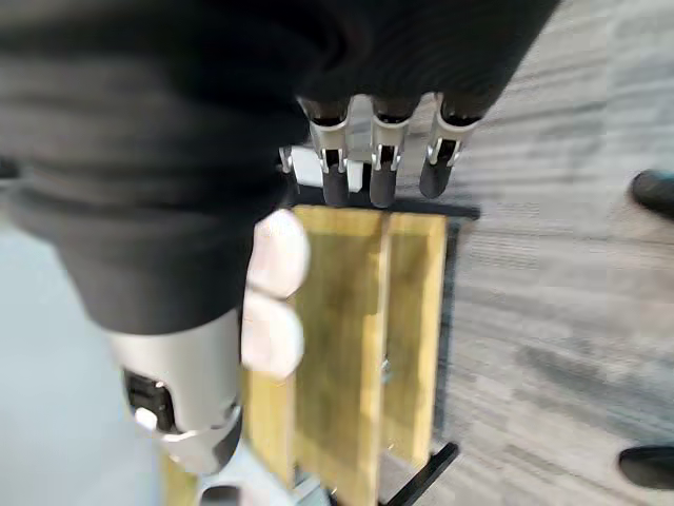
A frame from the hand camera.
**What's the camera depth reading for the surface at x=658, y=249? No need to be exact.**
approx. 49 centimeters

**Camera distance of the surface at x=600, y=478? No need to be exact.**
approx. 56 centimeters

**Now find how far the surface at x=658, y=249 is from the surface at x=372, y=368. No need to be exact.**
approx. 47 centimeters

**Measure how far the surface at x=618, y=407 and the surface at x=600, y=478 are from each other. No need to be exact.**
approx. 13 centimeters

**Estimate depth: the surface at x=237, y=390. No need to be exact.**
approx. 7 centimeters

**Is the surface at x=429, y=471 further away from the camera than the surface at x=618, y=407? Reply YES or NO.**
YES

